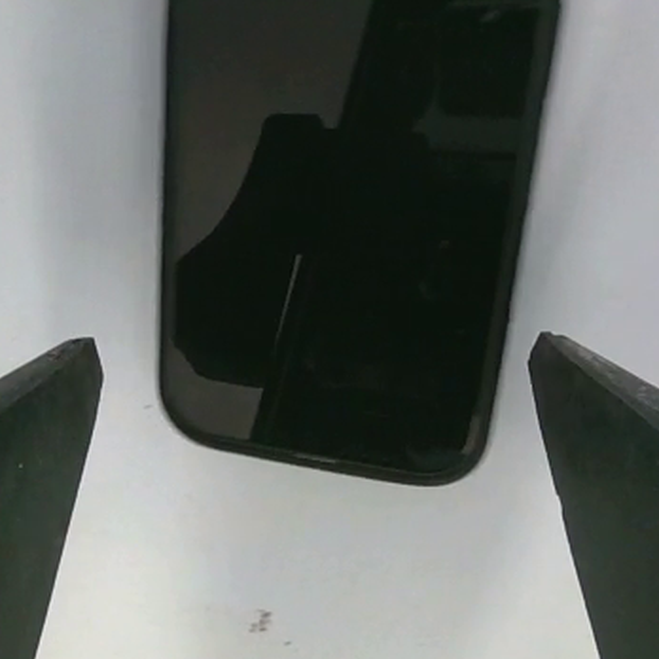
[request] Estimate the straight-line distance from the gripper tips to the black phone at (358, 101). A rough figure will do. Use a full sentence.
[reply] The black phone at (358, 101) lies roughly 2in from the fingertips.
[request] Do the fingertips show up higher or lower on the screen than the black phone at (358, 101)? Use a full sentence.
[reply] In the photo, the fingertips appear lower than the black phone at (358, 101).
